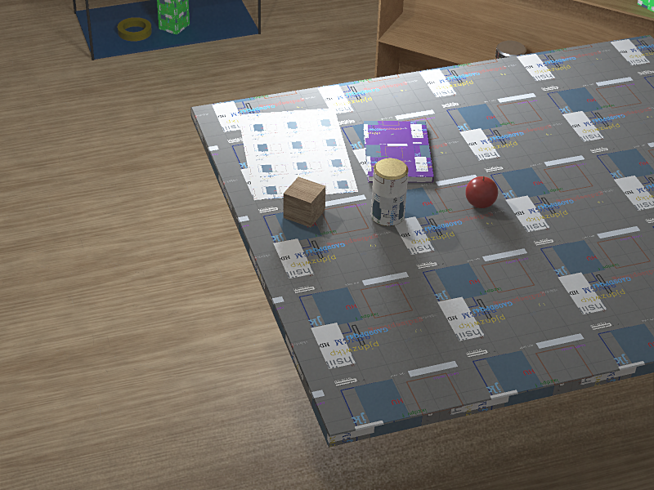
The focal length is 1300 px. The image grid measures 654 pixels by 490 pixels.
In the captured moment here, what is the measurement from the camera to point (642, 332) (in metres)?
2.31

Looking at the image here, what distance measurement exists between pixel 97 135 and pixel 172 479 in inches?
52.94

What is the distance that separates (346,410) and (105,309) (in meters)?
1.29

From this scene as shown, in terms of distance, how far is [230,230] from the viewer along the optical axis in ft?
11.64

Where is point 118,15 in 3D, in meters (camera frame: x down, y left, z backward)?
(-0.778, 0.706, -4.380)

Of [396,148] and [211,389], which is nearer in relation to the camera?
[396,148]

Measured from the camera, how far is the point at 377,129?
273.7 cm

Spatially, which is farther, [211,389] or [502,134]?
[211,389]

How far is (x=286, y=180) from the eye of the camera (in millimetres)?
2619

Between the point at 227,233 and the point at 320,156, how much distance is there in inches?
35.64

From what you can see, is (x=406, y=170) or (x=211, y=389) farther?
(x=211, y=389)

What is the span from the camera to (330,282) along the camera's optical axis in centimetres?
239.1

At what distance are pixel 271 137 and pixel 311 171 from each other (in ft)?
0.47

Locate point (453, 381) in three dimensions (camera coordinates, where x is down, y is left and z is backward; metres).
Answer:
(0.233, -0.215, -2.207)

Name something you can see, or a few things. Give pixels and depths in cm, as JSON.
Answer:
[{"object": "cube", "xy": [304, 202], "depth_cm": 247.7}, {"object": "book", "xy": [400, 146], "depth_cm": 269.3}]

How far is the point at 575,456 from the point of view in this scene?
2.97m

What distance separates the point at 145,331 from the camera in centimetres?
324.0

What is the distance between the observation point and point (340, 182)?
8.595 ft
